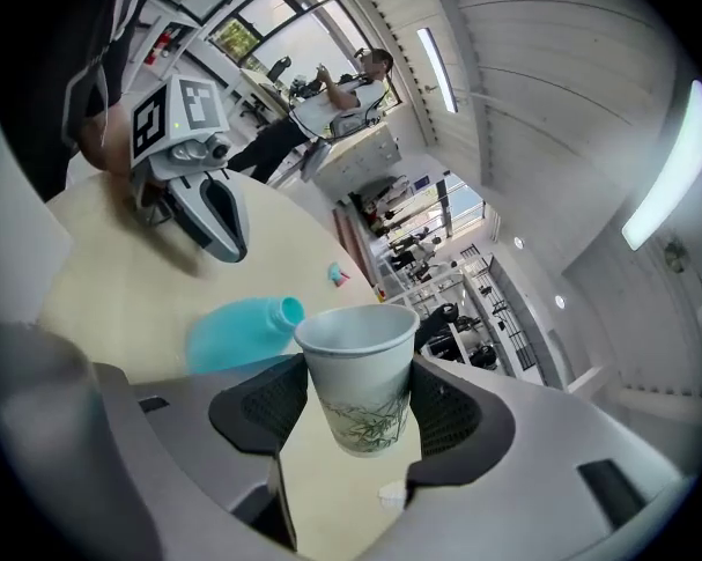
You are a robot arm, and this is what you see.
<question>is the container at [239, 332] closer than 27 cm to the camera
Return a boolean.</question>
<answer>true</answer>
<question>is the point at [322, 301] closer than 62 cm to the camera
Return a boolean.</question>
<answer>true</answer>
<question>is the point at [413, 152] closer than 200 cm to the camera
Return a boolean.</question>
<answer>false</answer>
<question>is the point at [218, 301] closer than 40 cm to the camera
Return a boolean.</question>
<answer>true</answer>
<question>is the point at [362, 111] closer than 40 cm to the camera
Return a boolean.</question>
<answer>false</answer>
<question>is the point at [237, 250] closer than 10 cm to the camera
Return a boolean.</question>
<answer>false</answer>
